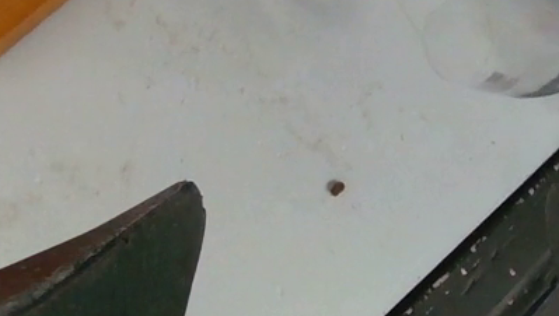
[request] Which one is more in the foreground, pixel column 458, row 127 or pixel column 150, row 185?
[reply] Looks like pixel column 150, row 185.
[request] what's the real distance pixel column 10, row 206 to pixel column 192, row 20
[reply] Around 5.5 inches.
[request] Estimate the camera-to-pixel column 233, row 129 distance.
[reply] Depth: 14.2 inches.
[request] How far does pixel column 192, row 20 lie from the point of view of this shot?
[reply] I'd estimate 14.5 inches.
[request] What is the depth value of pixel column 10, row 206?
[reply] I'd say 12.6 inches.
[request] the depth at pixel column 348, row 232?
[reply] Roughly 14.4 inches.
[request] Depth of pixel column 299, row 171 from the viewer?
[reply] The depth is 14.4 inches.
